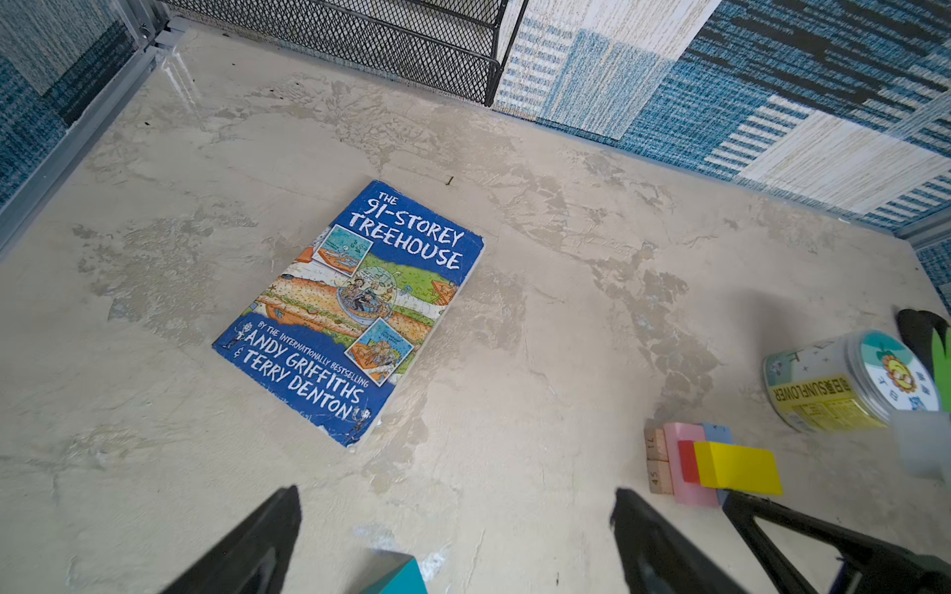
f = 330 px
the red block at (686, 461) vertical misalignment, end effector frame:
down: 15.4 centimeters
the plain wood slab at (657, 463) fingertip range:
28.0 centimeters
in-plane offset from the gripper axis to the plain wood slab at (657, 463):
right: 17.8 centimeters, down: 17.1 centimeters
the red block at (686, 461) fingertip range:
27.4 centimeters
